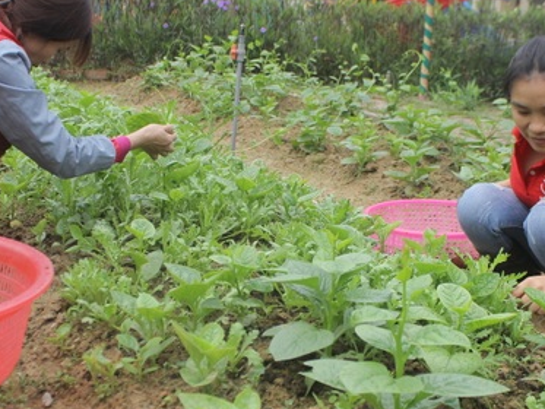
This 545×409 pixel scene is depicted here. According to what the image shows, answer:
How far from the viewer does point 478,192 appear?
8.85ft

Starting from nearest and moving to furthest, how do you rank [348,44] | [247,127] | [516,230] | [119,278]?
[119,278]
[516,230]
[247,127]
[348,44]

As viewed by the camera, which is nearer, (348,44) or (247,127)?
(247,127)

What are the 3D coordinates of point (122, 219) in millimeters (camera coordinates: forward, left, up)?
(2634, 463, -47)

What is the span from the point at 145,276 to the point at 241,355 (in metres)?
0.45

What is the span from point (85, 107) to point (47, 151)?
1.48 meters

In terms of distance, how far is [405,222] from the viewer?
343 centimetres

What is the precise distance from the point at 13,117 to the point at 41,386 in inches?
31.1

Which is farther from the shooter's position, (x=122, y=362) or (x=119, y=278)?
(x=119, y=278)

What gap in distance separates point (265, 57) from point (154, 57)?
1.55 m

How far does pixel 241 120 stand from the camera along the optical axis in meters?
5.20

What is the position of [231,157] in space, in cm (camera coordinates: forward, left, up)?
(333, 16, 18)

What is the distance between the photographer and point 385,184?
3974 millimetres

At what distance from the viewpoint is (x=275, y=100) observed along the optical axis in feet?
17.9

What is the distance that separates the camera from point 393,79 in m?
8.63

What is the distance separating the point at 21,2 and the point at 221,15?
20.2 ft

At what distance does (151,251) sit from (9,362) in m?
0.67

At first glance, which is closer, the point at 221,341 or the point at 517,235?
the point at 221,341

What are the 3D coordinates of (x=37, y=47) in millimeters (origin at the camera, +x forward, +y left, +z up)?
(2469, 678, 453)

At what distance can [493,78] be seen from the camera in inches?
348

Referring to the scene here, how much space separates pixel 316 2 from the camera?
9214 millimetres

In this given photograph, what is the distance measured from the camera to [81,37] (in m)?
2.50

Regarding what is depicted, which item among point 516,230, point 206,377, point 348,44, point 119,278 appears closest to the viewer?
point 206,377
